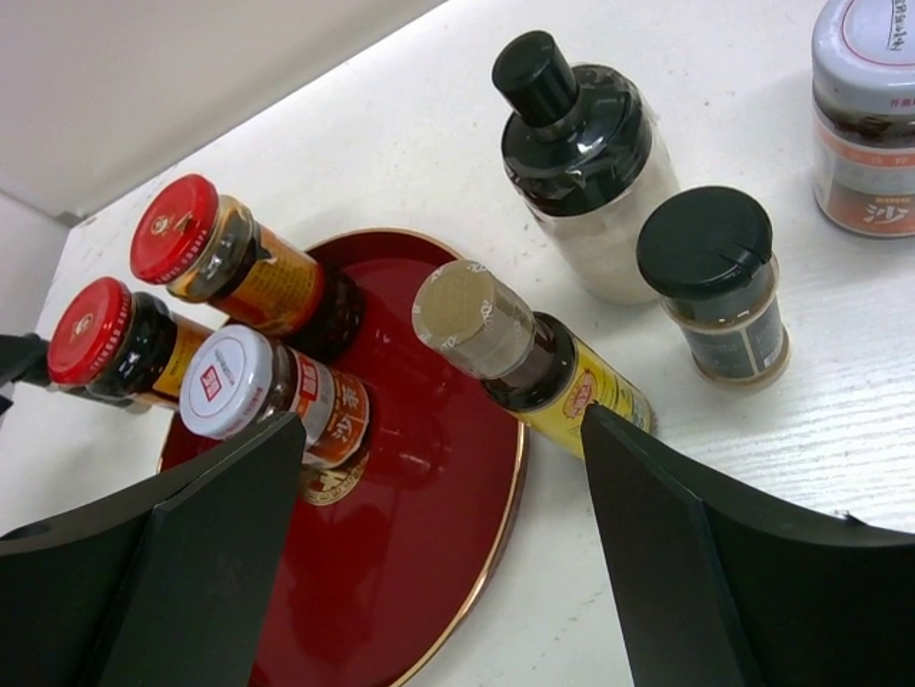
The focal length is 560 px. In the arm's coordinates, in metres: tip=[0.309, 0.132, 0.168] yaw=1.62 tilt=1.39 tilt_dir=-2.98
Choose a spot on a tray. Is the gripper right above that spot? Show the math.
Tray: at (395, 540)
Where the gripper would land: (621, 515)
Offset right in the picture ≈ -0.129 m
Offset up in the picture ≈ 0.001 m
Picture right, in the arm's axes = (cos(yaw), sin(yaw)) = (cos(1.62), sin(1.62)) = (-0.049, 0.999)
Picture up, in the arm's axes = (-sin(yaw), cos(yaw)) = (-0.999, -0.049)
Move = offset right × picture right + offset up × picture up = -0.129 × (-0.049, 0.999) + 0.001 × (-0.999, -0.049) = (0.005, -0.129) m
Goal = tip + move = (0.309, 0.132) + (0.005, -0.129) = (0.314, 0.003) m
Distance to move = √(0.005² + (-0.129)²) = 0.129 m
Lined up (within 0.02 m)? 0.129 ≥ 0.02, so no
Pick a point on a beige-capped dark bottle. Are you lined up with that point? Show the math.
Beige-capped dark bottle: at (538, 371)
Where the gripper would land: (621, 515)
Offset right in the picture ≈ 0.013 m (measured parallel to the ground, though from here the point appears left of the landing spot)
Offset up in the picture ≈ 0.024 m
Picture right, in the arm's axes = (cos(yaw), sin(yaw)) = (cos(1.62), sin(1.62)) = (-0.049, 0.999)
Picture up, in the arm's axes = (-sin(yaw), cos(yaw)) = (-0.999, -0.049)
Move = offset right × picture right + offset up × picture up = 0.013 × (-0.049, 0.999) + 0.024 × (-0.999, -0.049) = (-0.025, 0.012) m
Goal = tip + move = (0.309, 0.132) + (-0.025, 0.012) = (0.284, 0.144) m
Distance to move = √((-0.025)² + 0.012²) = 0.028 m
Lined up (within 0.02 m)? 0.028 ≥ 0.02, so no
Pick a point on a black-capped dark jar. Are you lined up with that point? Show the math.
Black-capped dark jar: at (709, 264)
Where the gripper would land: (621, 515)
Offset right in the picture ≈ 0.070 m
Offset up in the picture ≈ 0.051 m
Picture right, in the arm's axes = (cos(yaw), sin(yaw)) = (cos(1.62), sin(1.62)) = (-0.049, 0.999)
Picture up, in the arm's axes = (-sin(yaw), cos(yaw)) = (-0.999, -0.049)
Move = offset right × picture right + offset up × picture up = 0.070 × (-0.049, 0.999) + 0.051 × (-0.999, -0.049) = (-0.054, 0.067) m
Goal = tip + move = (0.309, 0.132) + (-0.054, 0.067) = (0.255, 0.199) m
Distance to move = √((-0.054)² + 0.067²) = 0.086 m
Lined up (within 0.02 m)? 0.086 ≥ 0.02, so no
